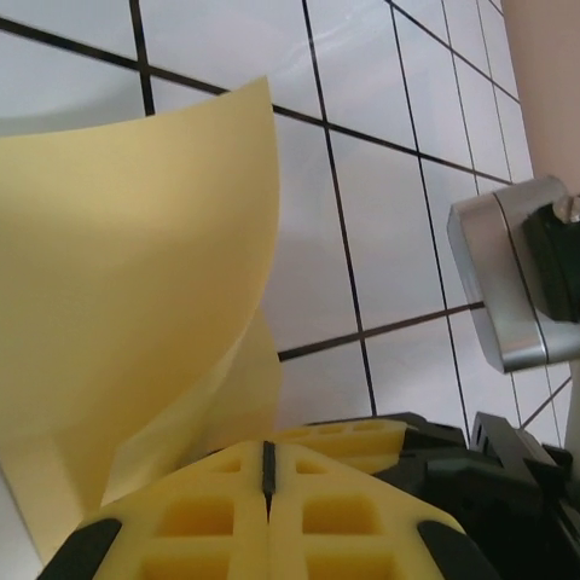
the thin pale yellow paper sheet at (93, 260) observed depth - 12.9 cm
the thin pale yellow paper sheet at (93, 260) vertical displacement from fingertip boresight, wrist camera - Up: 2.3 cm
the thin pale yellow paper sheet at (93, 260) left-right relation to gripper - Left
